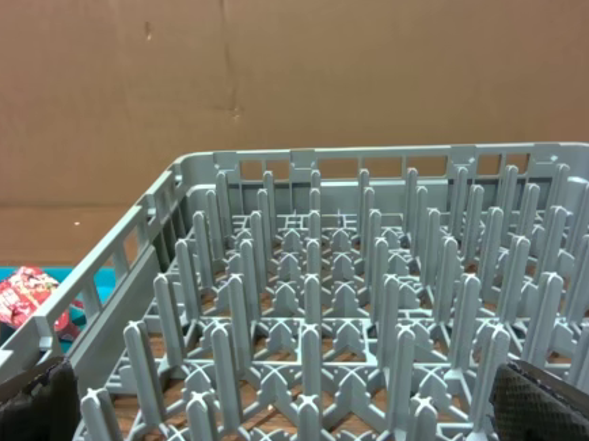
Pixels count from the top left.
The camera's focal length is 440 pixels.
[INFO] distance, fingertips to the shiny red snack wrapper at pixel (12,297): 15.9 inches
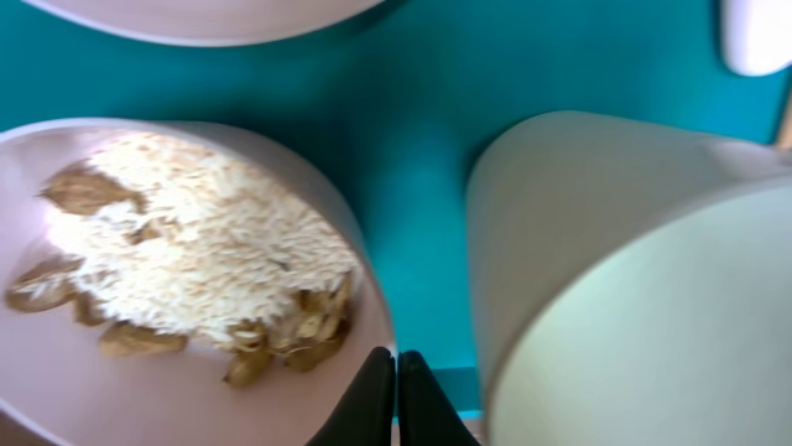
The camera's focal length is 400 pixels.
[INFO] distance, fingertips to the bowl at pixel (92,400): 4.3 inches
